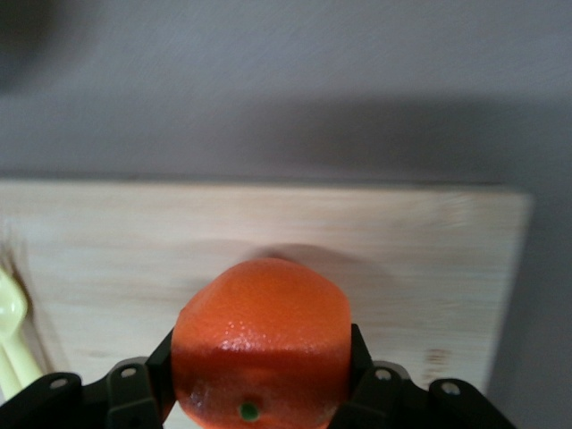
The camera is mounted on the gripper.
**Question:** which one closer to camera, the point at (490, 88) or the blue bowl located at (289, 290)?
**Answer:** The camera can't see the blue bowl from here.

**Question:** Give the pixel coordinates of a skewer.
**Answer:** There isn't a skewer in this view.

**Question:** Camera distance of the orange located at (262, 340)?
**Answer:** around 11.5 centimetres

